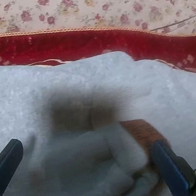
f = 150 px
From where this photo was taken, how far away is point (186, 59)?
39 centimeters.
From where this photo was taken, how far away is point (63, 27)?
34 centimeters.
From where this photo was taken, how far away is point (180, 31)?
42 centimeters.
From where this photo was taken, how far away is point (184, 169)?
7 centimeters.
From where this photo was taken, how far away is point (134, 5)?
37 centimeters.
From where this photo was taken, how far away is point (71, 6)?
33 centimeters.
